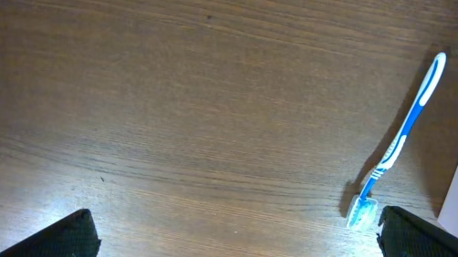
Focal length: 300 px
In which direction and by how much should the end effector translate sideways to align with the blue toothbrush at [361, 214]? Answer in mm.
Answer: 123 mm right
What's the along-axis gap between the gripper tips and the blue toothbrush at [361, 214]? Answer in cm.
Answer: 15.8 cm
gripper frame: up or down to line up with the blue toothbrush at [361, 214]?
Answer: down
